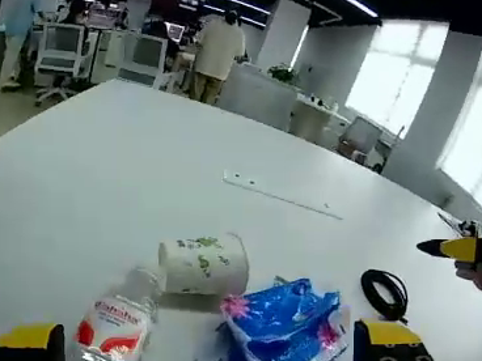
The z-distance from the camera to the tabletop at pixel (109, 156) is 0.475 m.
The real width of the cup at pixel (203, 263) is roughly 0.057 m.
The real-world distance between the cup at pixel (203, 263) and the wipes pack at pixel (269, 357) is approximately 0.109 m.
In this photo, of the bottle at pixel (102, 353) and the wipes pack at pixel (269, 357), the more distant one is the wipes pack.
Taking its longest dimension, the cup at pixel (203, 263) measures about 0.087 m.
